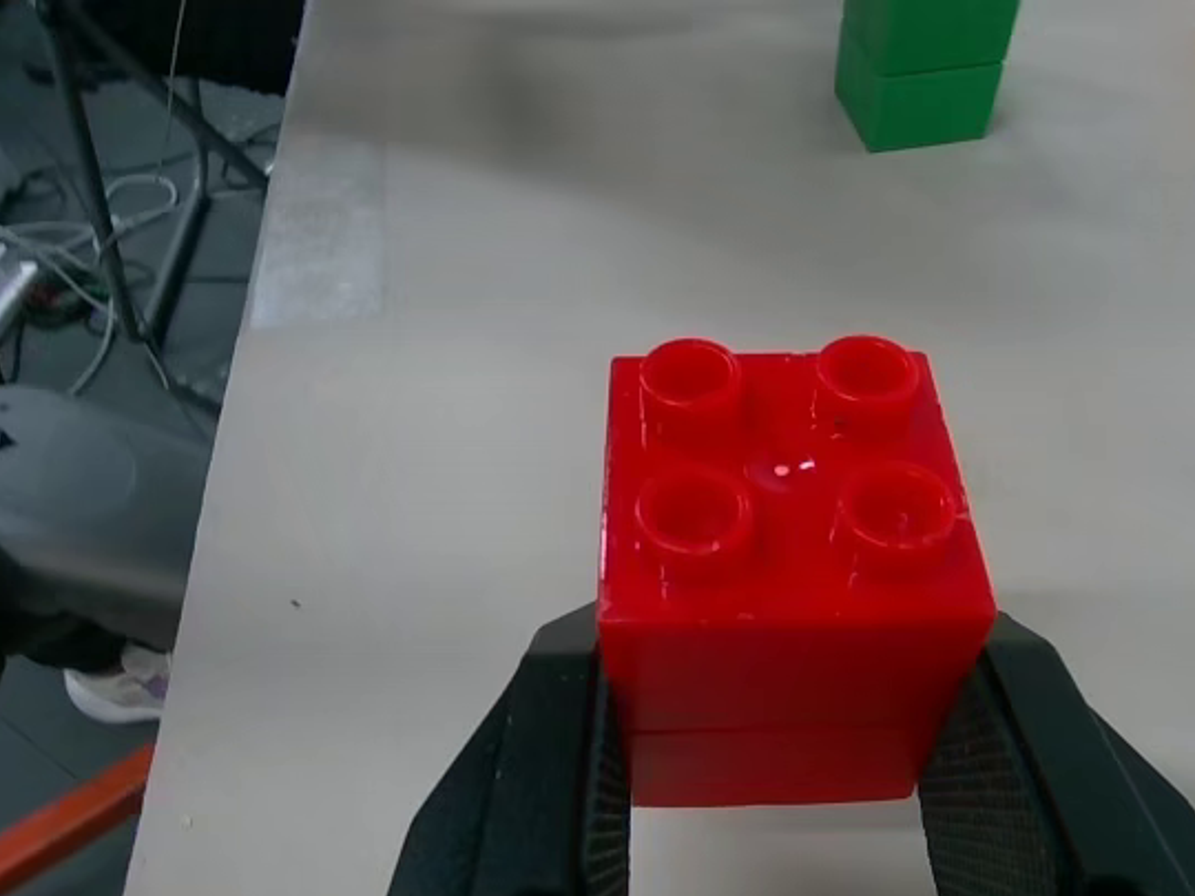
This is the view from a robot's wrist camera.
> With sorted(objs, key=lambda o: o.x), would the red cube seen at (x=797, y=609) appear after or before a detection at the image's centre column?
after
> Suppose a sheet of paper hides the photo's left half. Would most of the red cube seen at (x=797, y=609) be hidden?
no
> If a photographer sorted just the green cube seen at (x=946, y=105) and the red cube seen at (x=797, y=609) into near and far layers, would the red cube seen at (x=797, y=609) go in the foreground or the background?
the foreground
